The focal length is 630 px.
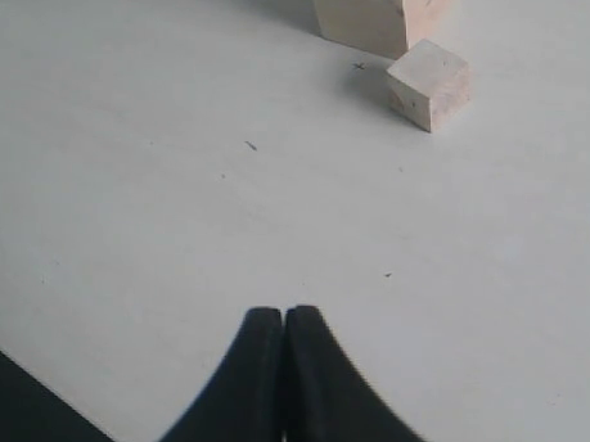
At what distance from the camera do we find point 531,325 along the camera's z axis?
36.4 centimetres

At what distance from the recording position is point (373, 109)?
0.47m

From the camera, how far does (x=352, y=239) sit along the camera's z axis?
41.8 cm

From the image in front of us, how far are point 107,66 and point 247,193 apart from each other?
214 mm

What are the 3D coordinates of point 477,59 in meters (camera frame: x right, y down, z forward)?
(0.135, -0.119, 0.467)

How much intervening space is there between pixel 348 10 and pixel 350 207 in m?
0.15

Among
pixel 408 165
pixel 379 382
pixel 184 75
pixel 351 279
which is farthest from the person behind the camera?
pixel 184 75

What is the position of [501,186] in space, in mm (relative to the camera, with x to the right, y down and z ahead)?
(132, -22, 411)

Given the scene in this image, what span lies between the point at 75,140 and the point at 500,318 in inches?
14.27

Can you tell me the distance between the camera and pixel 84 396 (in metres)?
0.41

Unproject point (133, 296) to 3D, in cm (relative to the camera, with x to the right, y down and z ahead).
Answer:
(-11.1, 5.1, 43.7)

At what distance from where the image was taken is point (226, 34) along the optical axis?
1.808ft

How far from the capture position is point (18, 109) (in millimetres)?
566

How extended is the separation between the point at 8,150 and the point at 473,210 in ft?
1.28

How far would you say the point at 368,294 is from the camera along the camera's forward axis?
397 mm

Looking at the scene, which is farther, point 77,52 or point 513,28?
point 77,52

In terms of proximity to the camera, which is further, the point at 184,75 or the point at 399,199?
the point at 184,75

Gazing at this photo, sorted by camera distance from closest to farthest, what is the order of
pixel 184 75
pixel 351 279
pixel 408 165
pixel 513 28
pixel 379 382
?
pixel 379 382 → pixel 351 279 → pixel 408 165 → pixel 513 28 → pixel 184 75

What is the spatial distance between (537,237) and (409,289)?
0.08 metres

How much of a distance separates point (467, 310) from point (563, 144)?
0.429 ft

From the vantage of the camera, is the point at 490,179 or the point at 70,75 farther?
the point at 70,75

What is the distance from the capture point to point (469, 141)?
43.4 centimetres

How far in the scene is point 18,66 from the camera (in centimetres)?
60.0
